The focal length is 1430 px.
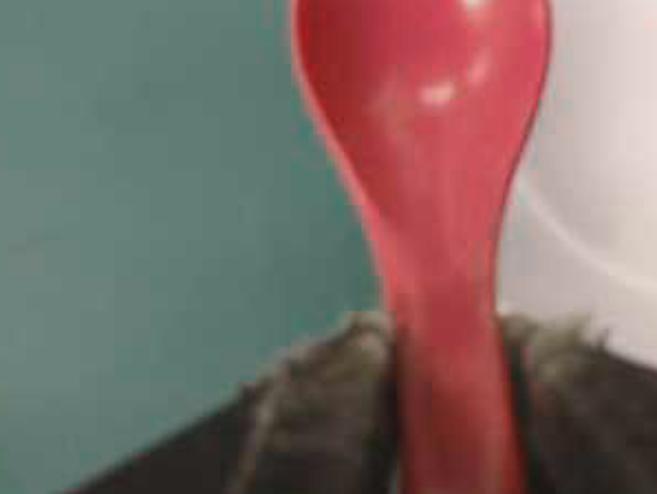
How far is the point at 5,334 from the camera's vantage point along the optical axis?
1.225 ft

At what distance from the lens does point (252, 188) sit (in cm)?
38.0

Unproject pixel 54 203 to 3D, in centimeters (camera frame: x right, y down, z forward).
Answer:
(-7.4, -1.2, 39.1)

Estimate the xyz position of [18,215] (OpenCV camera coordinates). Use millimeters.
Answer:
(-84, -9, 391)

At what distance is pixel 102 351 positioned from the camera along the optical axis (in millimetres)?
365

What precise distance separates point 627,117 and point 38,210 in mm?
158

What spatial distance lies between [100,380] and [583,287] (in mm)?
124

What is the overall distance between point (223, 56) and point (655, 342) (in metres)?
0.16

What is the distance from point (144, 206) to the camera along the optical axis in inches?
15.11

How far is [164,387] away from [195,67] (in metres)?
0.10

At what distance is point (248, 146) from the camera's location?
0.39 metres

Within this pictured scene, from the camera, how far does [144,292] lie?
14.59 inches

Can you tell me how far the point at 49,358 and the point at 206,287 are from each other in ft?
0.14

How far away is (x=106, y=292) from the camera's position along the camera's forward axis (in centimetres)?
37.3

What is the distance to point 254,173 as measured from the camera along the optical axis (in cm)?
38.2

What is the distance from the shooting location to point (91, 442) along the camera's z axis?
35.3cm

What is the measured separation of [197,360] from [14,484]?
5.4 cm

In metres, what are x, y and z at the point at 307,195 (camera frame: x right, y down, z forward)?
(-0.005, -0.013, 0.375)
